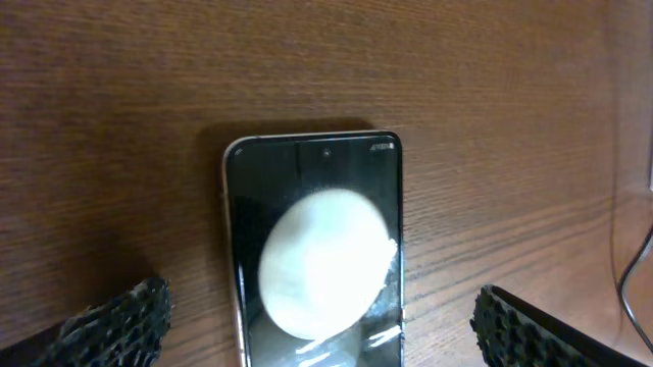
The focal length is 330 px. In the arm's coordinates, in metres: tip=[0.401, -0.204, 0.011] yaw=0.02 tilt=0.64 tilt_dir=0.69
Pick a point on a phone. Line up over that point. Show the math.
Phone: at (280, 167)
Going straight down, the gripper lands at: (289, 274)
Gap right in the image ~ -0.004 m
Gap up in the image ~ 0.038 m
Image right, in the arm's axes = (cos(yaw), sin(yaw)) = (cos(0.02), sin(0.02)) = (1.000, 0.020)
Image up, in the arm's axes = (-sin(yaw), cos(yaw)) = (-0.020, 1.000)
Move = gap right * image right + gap up * image up = -0.004 * (1.000, 0.020) + 0.038 * (-0.020, 1.000) = (-0.005, 0.038) m
Goal = tip + move = (0.401, -0.204) + (-0.005, 0.038) = (0.396, -0.166) m
Distance to move = sqrt((-0.005)**2 + 0.038**2) = 0.038 m
Already lined up (within 0.02 m)? 0.038 >= 0.02, so no
